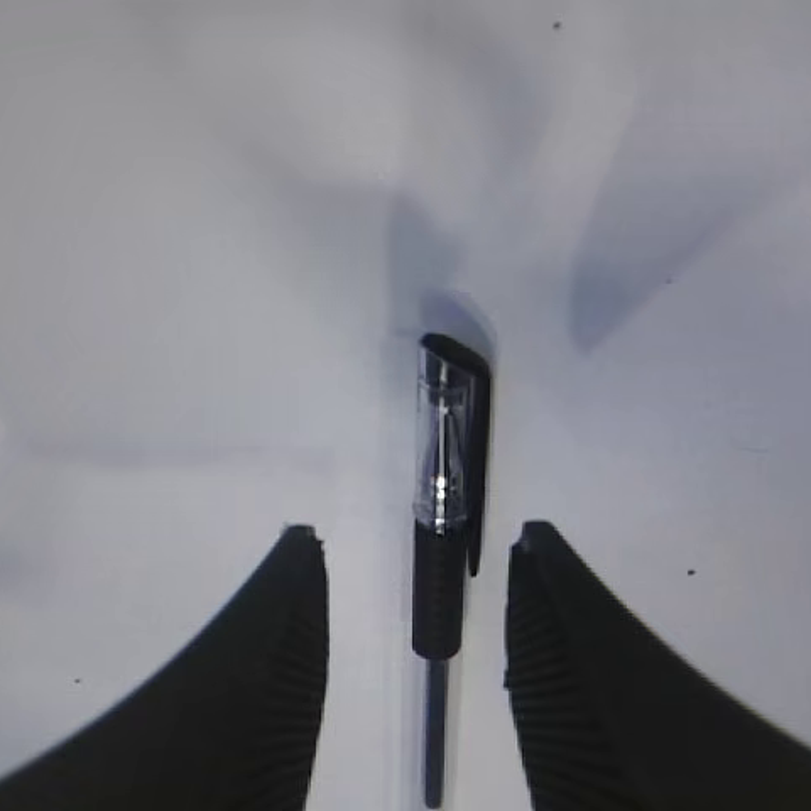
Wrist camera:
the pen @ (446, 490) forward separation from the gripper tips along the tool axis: 30 millimeters.
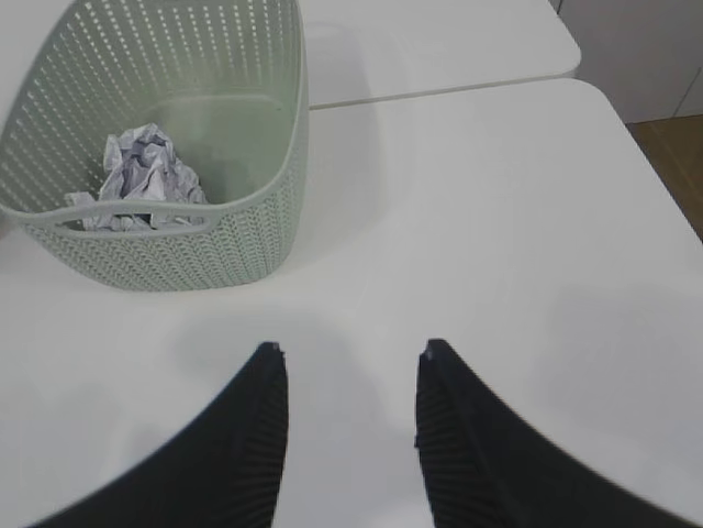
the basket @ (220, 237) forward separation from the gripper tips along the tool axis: 143 millimeters.
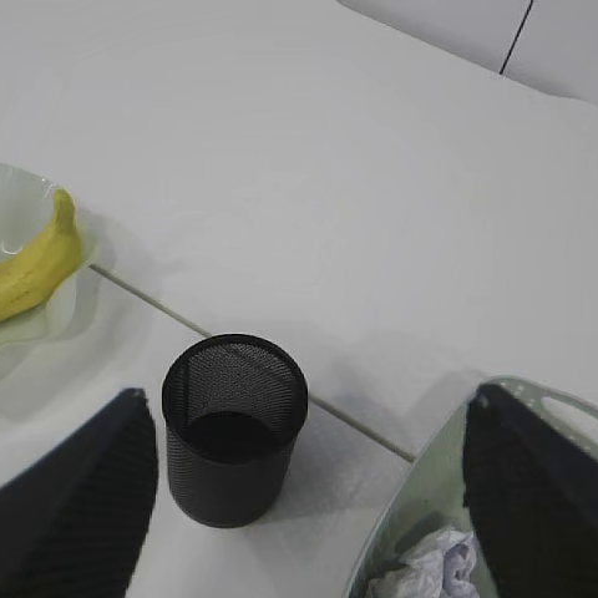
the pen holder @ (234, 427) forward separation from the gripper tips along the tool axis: 256 millimeters.
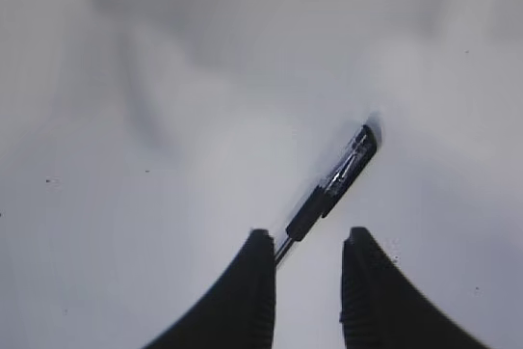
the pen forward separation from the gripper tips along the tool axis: 99 millimeters.
